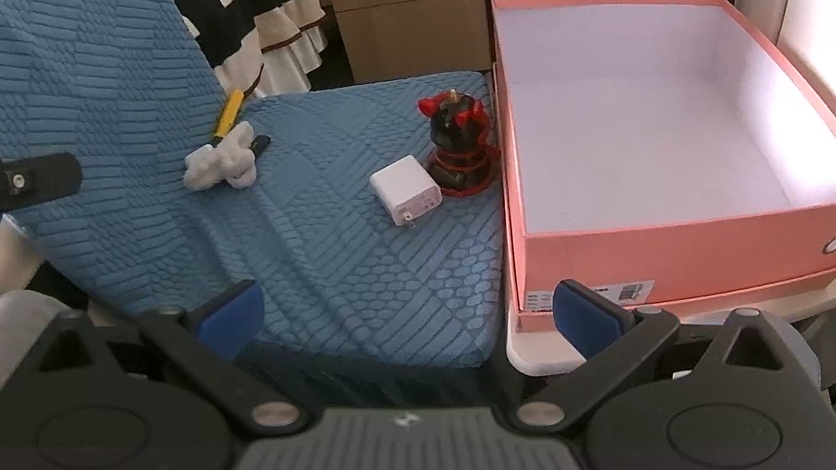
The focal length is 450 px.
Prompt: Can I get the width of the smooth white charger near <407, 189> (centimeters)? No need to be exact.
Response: 5

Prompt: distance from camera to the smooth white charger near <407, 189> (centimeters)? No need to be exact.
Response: 42

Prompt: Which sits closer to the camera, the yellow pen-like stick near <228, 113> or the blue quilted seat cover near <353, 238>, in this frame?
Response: blue quilted seat cover

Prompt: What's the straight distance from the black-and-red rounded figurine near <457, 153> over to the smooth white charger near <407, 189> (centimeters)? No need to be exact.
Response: 6

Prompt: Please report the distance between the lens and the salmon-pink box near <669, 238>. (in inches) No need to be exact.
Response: 9

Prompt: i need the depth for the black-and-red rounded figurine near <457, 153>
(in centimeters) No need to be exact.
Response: 43

